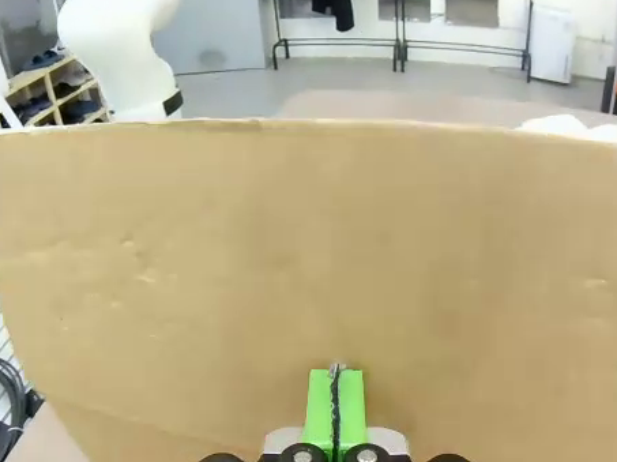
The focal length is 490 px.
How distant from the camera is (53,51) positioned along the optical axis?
114.02 inches

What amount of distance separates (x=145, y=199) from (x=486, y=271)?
9.7 centimetres

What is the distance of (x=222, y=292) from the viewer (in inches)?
5.74

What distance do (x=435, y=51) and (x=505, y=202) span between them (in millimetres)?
4109

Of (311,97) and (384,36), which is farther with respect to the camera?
(384,36)

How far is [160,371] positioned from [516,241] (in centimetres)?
12.7

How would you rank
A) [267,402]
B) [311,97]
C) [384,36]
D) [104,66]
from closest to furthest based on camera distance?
[267,402] → [104,66] → [311,97] → [384,36]

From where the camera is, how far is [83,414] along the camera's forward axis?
205 millimetres

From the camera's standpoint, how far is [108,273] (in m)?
0.156

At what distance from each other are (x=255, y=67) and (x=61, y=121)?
173.8 cm

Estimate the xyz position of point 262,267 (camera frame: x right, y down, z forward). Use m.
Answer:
(-0.013, 0.010, 0.138)

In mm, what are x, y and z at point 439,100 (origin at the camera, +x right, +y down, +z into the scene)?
(214, -217, 775)

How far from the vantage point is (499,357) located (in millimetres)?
130

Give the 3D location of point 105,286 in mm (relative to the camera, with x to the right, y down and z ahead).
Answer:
(-70, 18, 159)

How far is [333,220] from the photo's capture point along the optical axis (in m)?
0.123

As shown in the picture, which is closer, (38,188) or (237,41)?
(38,188)

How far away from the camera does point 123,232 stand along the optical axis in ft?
0.481

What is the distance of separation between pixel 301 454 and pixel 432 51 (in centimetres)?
414.1

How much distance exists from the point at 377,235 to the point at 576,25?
169.98 inches

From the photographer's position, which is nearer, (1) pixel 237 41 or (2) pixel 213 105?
(2) pixel 213 105

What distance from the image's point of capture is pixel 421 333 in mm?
134

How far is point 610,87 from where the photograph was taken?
2862 millimetres

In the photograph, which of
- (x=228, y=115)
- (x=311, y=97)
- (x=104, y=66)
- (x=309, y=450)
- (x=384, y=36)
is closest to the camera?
(x=309, y=450)
